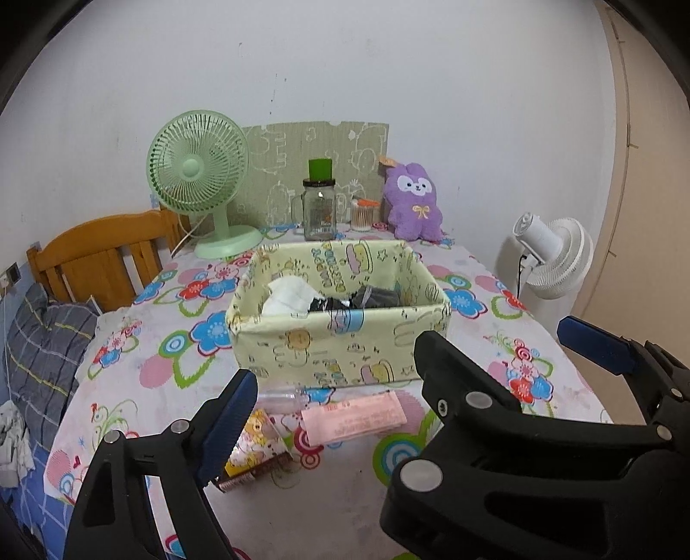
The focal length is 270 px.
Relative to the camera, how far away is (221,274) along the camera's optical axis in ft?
1.534

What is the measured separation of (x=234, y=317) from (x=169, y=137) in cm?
41.8

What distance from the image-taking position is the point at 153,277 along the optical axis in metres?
0.679

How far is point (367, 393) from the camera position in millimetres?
259

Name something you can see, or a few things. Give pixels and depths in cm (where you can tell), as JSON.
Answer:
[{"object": "clear tube", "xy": [285, 394]}, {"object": "green fan", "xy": [203, 181], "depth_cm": 40.3}, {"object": "pink packet", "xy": [354, 418], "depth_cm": 22.6}, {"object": "yellow fabric basket", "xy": [341, 349], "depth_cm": 22.7}, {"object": "purple plush bunny", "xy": [414, 203], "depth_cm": 58.0}, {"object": "cartoon packet", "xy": [255, 448], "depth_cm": 18.1}]

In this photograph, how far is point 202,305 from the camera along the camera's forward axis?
382 millimetres

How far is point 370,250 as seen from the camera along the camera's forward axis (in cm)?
33.7

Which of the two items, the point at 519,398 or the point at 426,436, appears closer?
the point at 426,436

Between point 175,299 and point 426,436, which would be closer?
point 426,436

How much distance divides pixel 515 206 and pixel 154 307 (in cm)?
103.4

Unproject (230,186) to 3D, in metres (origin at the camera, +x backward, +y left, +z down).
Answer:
(-0.442, 0.226, -0.221)

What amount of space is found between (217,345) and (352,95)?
0.639m

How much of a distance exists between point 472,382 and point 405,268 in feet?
0.879

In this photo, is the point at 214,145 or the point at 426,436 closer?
the point at 426,436

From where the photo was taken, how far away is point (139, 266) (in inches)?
25.70

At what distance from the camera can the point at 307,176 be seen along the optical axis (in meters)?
0.634

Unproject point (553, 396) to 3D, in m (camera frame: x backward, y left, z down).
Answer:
(-0.233, -0.248, 0.115)

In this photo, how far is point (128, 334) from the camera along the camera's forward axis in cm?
30.9
